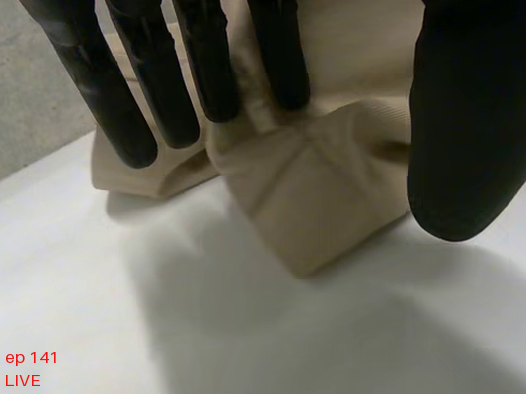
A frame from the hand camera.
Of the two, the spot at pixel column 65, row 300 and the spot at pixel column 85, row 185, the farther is the spot at pixel column 85, row 185.
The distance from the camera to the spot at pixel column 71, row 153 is five hundred fifty-four millimetres.
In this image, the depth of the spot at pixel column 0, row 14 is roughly five hundred sixteen millimetres.
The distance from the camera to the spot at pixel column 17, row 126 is five hundred fifty-five millimetres.
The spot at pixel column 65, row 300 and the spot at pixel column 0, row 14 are three hundred ninety-nine millimetres apart.
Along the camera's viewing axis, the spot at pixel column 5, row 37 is five hundred twenty-four millimetres out.
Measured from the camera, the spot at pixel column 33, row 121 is five hundred sixty-one millimetres away.
